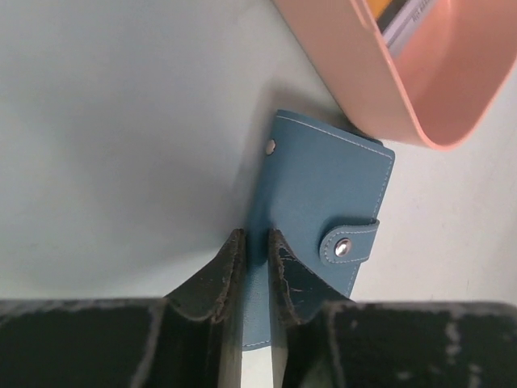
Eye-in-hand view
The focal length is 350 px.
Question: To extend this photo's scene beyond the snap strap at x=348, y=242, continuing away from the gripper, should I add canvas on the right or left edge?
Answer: Right.

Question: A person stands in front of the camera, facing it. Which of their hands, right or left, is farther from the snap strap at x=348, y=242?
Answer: Right.

